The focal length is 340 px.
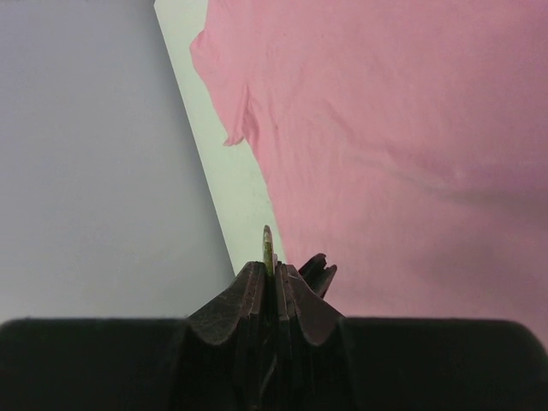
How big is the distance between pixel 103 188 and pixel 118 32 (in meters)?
0.339

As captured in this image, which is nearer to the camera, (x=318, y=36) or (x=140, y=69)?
(x=318, y=36)

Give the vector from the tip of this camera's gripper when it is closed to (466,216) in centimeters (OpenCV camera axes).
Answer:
(14.2, -1.0, 9.1)

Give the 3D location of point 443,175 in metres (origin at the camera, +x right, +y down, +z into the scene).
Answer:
(0.126, -0.021, 0.245)

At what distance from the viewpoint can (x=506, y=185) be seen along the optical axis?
20.8 centimetres

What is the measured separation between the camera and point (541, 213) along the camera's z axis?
19.6cm

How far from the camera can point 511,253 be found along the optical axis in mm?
219

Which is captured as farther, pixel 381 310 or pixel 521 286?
pixel 381 310

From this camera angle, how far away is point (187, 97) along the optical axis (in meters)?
0.707

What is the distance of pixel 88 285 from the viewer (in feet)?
2.369

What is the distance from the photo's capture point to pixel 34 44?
65.1 centimetres

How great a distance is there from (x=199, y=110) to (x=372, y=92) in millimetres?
467

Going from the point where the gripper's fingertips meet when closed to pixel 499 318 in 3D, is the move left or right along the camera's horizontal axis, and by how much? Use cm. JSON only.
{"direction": "right", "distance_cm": 2.4}

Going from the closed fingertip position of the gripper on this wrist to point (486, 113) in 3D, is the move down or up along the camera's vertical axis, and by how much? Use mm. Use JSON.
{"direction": "up", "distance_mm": 75}

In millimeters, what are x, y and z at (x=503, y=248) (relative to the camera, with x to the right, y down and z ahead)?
(155, 30, 223)

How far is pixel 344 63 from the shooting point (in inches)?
11.66

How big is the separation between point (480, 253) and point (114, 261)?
71.7cm

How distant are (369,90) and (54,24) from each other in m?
0.694

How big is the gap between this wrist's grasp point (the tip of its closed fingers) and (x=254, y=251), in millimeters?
513

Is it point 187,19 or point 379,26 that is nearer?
point 379,26

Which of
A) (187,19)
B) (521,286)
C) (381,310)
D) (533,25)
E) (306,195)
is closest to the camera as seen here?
(533,25)

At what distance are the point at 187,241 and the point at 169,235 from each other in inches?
1.81

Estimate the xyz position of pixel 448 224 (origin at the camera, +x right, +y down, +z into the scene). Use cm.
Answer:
(13.4, 1.6, 25.5)

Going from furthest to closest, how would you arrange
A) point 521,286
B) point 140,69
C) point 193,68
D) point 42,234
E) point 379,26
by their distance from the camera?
point 140,69
point 42,234
point 193,68
point 379,26
point 521,286

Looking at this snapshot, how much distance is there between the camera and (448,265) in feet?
0.878

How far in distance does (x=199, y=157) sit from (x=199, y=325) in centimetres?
75.7

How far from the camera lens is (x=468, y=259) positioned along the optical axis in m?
0.249
